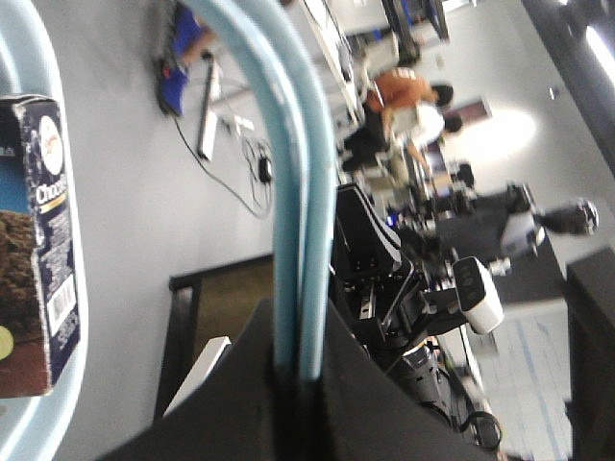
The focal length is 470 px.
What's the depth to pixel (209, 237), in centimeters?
209.5 centimeters
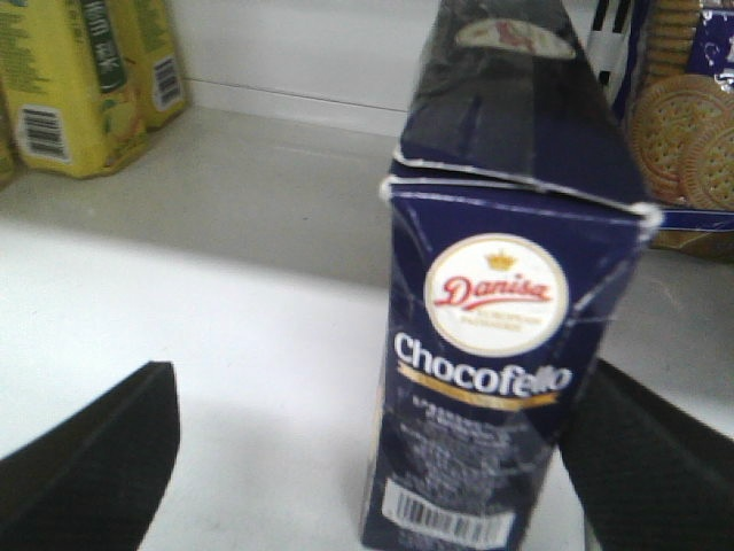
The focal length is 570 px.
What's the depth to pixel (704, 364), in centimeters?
22.8 centimeters
